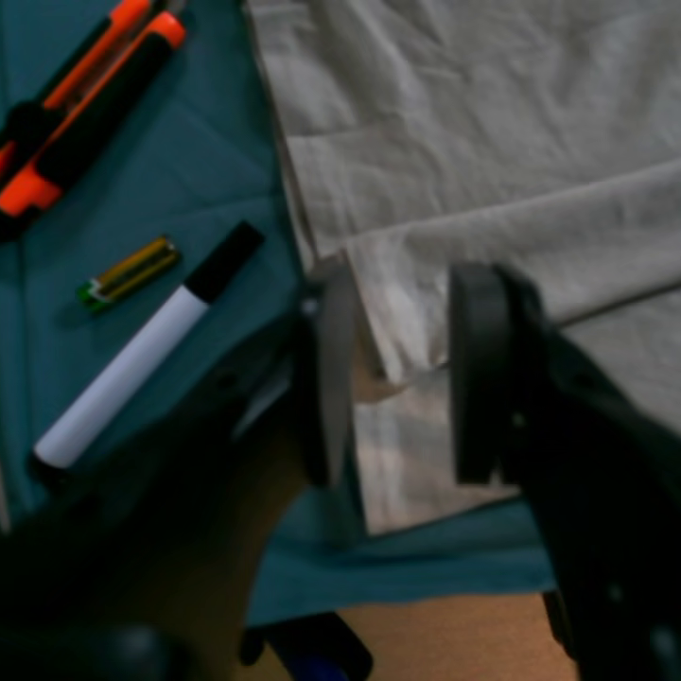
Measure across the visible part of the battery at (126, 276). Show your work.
Actual size ≈ 5.0 cm
Opposite edges: (83, 304), (174, 246)
Size in pixels = √((174 - 83)² + (304 - 246)²) = 108 px
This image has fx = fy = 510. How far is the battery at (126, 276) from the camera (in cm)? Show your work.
Depth = focal length × actual size / size in pixels = 510 × 5.0 / 108 = 23.6 cm
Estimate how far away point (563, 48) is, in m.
0.237
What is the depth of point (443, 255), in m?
0.229
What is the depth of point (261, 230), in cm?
24.4
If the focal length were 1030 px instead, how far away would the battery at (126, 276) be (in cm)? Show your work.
Depth = focal length × actual size / size in pixels = 1030 × 5.0 / 108 = 47.7 cm
